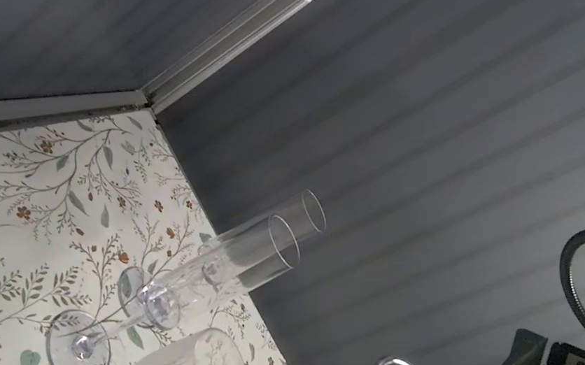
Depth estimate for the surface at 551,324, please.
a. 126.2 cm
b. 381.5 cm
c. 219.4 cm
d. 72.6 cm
d
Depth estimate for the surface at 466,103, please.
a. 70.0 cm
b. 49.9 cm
a
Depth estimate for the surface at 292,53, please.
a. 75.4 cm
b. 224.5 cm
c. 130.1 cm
a
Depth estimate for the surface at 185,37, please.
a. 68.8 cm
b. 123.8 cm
a
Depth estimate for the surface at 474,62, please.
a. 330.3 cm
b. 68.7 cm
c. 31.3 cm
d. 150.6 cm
b
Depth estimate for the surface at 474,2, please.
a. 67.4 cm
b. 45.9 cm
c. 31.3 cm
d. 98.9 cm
a
